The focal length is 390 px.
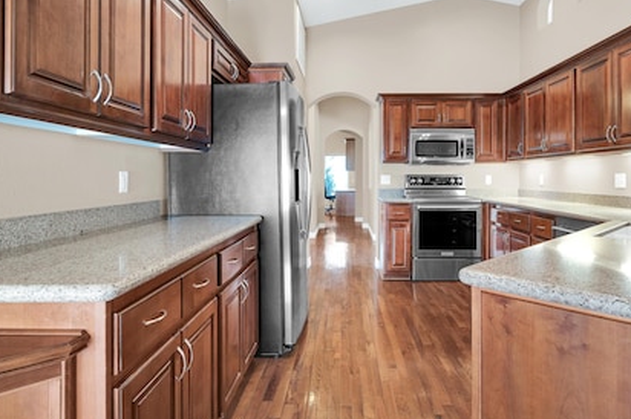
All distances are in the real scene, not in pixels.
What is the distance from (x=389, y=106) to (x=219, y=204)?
2.88m

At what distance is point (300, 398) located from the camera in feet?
7.41

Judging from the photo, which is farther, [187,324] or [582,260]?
[187,324]

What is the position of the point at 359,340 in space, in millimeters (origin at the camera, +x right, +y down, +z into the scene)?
(345, 966, 2970)

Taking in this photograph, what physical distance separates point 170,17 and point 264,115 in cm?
79

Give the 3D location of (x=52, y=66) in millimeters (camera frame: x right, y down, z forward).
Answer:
(-774, -432, 1190)

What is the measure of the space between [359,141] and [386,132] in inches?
223

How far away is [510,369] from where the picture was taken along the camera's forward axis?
0.93 m

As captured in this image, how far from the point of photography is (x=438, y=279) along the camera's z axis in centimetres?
445

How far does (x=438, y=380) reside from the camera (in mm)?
2381

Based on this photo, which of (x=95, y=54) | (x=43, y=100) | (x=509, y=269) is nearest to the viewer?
(x=509, y=269)

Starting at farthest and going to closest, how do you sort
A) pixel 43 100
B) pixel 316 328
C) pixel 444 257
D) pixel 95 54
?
1. pixel 444 257
2. pixel 316 328
3. pixel 95 54
4. pixel 43 100

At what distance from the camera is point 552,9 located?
4.13 m

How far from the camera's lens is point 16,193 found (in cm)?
153

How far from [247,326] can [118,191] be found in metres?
1.04

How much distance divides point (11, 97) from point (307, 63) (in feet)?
15.9

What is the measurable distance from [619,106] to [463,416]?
239 cm

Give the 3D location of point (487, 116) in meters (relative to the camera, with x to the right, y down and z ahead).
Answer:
(2.17, -1.17, 4.59)

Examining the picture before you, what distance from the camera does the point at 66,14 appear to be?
124 cm

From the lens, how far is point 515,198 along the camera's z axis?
464 cm

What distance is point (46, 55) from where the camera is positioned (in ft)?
3.82

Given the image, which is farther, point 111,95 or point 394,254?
point 394,254

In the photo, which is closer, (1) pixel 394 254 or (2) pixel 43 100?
(2) pixel 43 100
